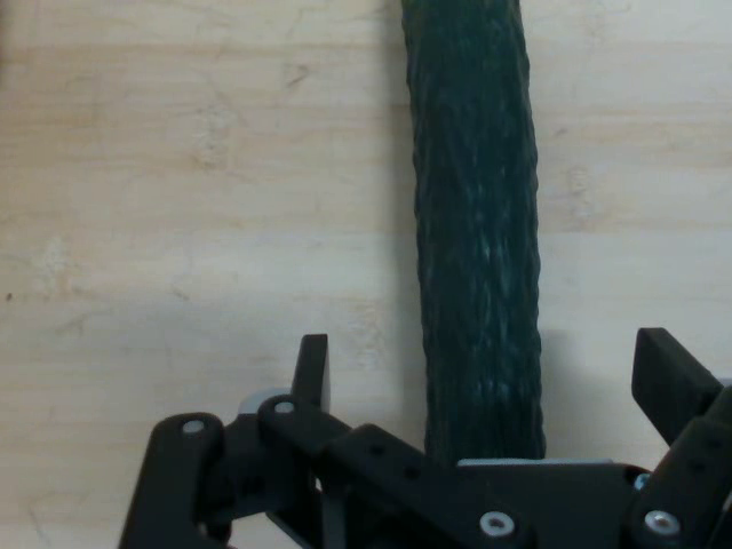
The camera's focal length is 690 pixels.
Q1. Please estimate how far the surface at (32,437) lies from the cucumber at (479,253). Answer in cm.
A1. 15.5

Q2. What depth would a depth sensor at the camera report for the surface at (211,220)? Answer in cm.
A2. 24.2

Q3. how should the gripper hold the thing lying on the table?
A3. gently, across its sides

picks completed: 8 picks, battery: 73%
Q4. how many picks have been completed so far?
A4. 8 picks

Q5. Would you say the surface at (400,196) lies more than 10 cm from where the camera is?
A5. yes

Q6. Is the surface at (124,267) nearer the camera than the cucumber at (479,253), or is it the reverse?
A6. cucumber at (479,253)

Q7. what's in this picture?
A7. a long dark green cucumber lies on a pale wooden surface, with a black robot gripper open at the bottom of the view.

